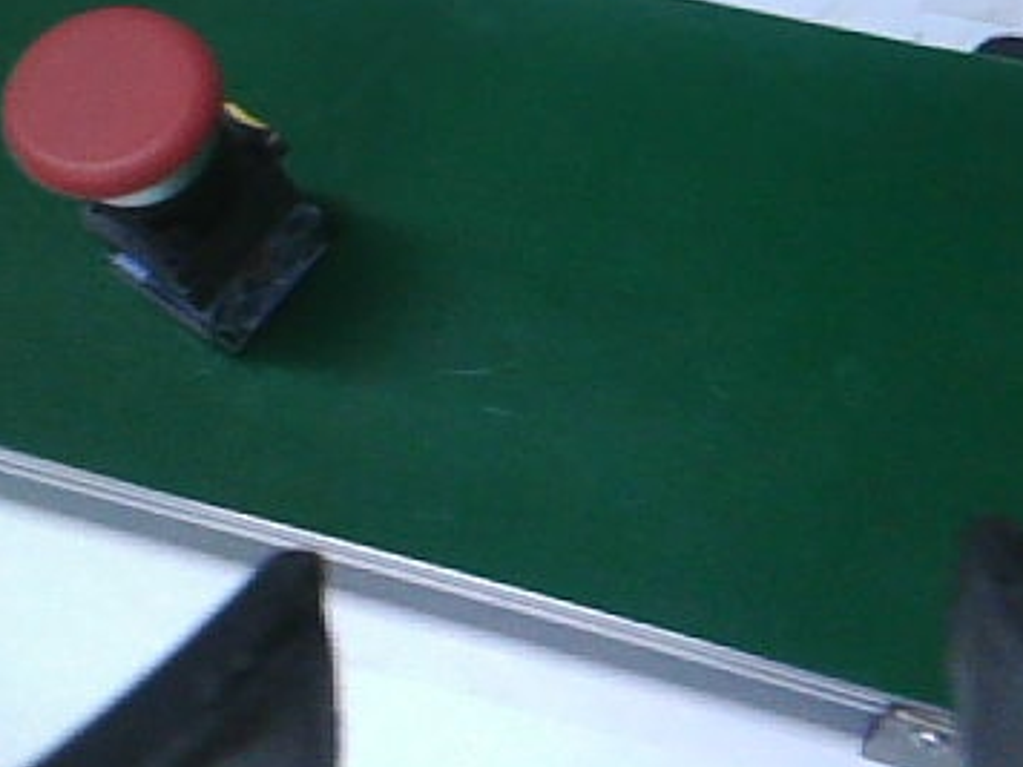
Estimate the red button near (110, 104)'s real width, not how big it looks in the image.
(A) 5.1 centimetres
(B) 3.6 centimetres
(B)
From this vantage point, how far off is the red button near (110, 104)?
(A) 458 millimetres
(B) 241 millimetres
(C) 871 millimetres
(B)
